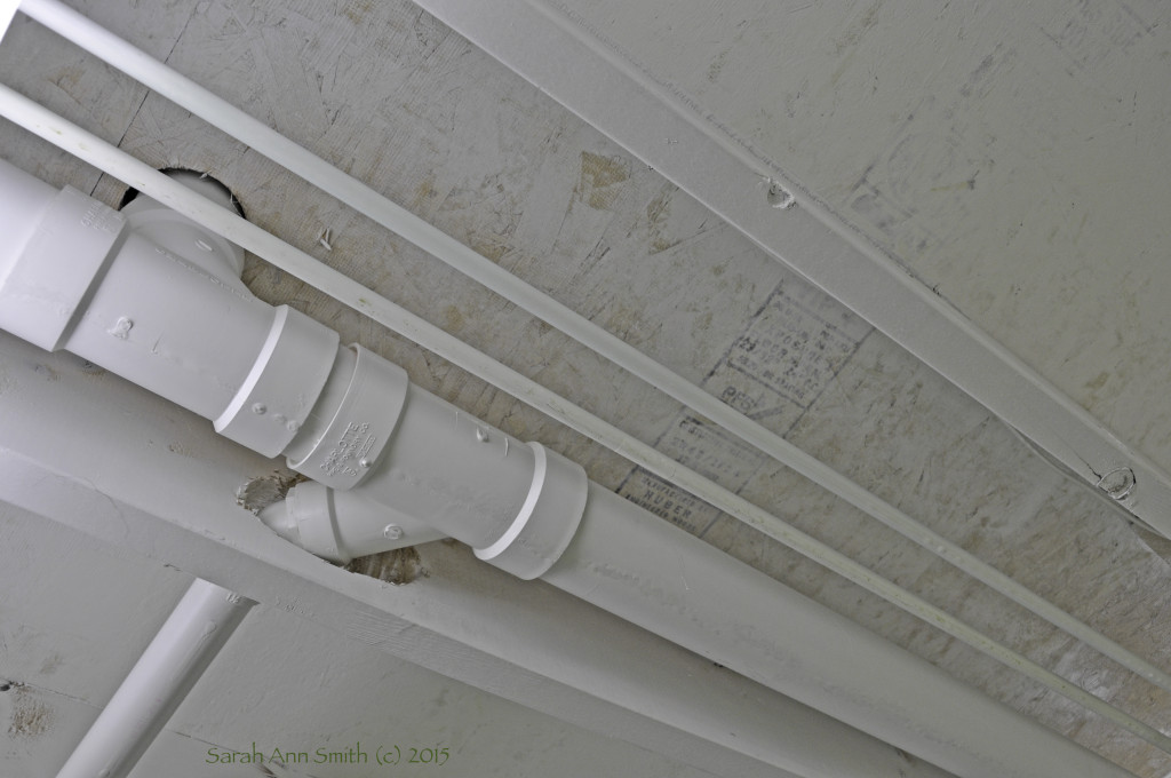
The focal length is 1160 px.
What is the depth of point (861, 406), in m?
1.014
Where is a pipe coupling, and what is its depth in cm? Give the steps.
Position in the image: (542, 518)
Edge pixels: (514, 574), (571, 462)
Size in the image = sqrt((571 - 514)^2 + (574 - 462)^2) = 126 px
True size ≈ 9.8 cm
Distance = focal length * true size / size in the image = 1160 * 9.8 / 126 = 90.2 cm
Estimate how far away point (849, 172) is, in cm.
88.0
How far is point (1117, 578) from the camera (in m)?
1.150
